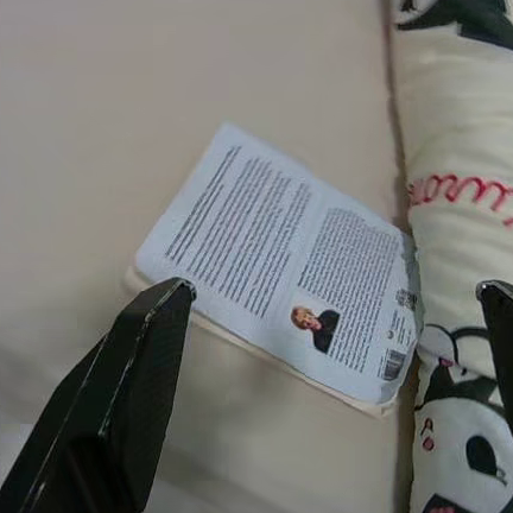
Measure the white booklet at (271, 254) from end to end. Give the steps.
Real size: about 17.4 cm
Edges: (172, 201), (418, 333)
Size in pixels = sqrt((418 - 172)^2 + (333 - 201)^2) = 279 px
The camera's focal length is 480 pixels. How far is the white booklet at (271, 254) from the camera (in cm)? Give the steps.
Depth = focal length * real size / size in pixels = 480 * 17.4 / 279 = 29.9 cm
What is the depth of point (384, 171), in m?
0.367
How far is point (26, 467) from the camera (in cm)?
6.2
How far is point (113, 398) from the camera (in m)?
0.070
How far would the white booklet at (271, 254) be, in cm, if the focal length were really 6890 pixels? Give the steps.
Depth = focal length * real size / size in pixels = 6890 * 17.4 / 279 = 429.7 cm
